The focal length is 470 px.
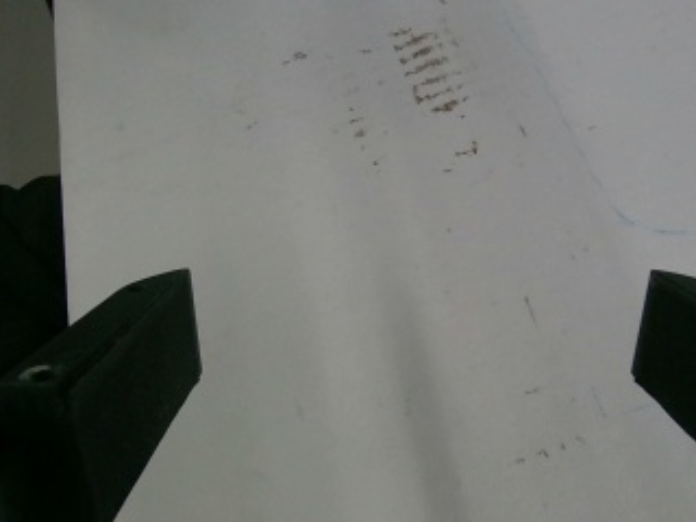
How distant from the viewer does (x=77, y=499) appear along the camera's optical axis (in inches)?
2.45

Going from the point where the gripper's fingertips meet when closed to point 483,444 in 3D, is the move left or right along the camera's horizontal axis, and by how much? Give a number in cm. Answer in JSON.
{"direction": "right", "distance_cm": 4.8}

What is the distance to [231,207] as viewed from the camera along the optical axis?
0.275 metres

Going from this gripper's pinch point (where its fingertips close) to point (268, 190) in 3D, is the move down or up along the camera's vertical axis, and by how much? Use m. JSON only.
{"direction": "up", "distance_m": 0.047}

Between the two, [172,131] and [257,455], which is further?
[172,131]

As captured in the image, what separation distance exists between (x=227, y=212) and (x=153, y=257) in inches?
1.89

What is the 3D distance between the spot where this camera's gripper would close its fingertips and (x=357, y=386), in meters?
0.132

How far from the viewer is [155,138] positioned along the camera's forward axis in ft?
0.985

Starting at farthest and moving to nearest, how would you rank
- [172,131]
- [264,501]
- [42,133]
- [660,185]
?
[42,133]
[172,131]
[660,185]
[264,501]

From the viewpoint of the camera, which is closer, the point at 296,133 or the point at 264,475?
the point at 264,475

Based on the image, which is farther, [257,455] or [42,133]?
[42,133]

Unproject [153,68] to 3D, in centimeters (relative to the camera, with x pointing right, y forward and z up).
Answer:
(-12.9, 32.1, 12.9)

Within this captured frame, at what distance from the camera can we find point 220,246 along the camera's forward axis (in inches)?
10.54

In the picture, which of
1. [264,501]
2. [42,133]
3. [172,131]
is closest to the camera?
[264,501]

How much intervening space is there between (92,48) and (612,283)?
0.363 m

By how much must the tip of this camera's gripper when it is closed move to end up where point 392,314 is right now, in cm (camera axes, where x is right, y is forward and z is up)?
(0.9, 13.0, -2.1)

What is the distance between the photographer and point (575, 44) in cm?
28.6

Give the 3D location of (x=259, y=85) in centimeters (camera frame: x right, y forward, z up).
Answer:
(-5.6, 30.4, 11.2)

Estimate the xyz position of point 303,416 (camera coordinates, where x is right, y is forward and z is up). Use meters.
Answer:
(-0.021, 0.229, -0.075)

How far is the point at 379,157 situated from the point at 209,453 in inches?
7.09

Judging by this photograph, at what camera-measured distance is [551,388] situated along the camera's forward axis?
0.718 ft

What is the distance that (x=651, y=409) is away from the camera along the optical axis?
0.209m

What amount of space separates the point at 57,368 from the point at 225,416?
7.24 inches

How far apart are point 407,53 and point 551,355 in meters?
0.203

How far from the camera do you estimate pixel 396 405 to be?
0.225 m

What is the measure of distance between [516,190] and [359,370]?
0.130 metres

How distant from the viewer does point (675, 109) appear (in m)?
0.262
